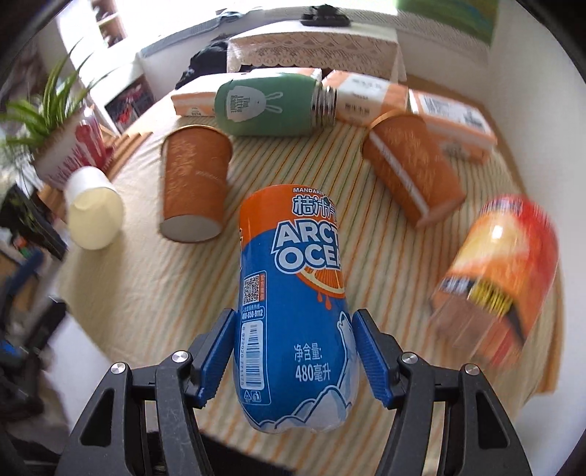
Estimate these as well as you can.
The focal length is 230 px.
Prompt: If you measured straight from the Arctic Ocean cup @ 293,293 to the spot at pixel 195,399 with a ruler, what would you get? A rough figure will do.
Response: About 6 cm.

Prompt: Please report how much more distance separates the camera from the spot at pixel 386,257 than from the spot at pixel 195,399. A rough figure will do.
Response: About 11 cm.

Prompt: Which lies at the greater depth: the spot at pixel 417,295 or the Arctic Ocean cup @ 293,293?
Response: The spot at pixel 417,295.

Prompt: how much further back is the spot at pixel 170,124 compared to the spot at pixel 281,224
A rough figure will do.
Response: About 18 cm.

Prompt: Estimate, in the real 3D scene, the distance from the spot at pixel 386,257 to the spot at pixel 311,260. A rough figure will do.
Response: About 9 cm.

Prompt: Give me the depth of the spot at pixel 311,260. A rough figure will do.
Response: About 11 cm.

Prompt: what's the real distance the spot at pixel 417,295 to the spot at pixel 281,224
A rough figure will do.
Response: About 12 cm.

